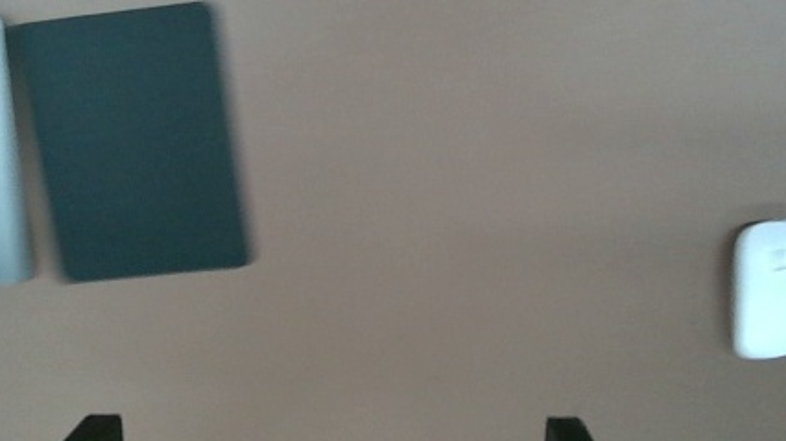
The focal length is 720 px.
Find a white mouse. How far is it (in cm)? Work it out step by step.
Pixel: (775, 251)
Opposite edges: (777, 220), (777, 357)
Apparent size = 357 - 220 = 137 px
True size ~ 11.1 cm
Distance = focal length * true size / apparent size = 720 * 11.1 / 137 = 58.3 cm
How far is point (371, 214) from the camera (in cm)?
56.5
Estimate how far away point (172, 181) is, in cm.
56.1
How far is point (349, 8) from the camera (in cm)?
53.5
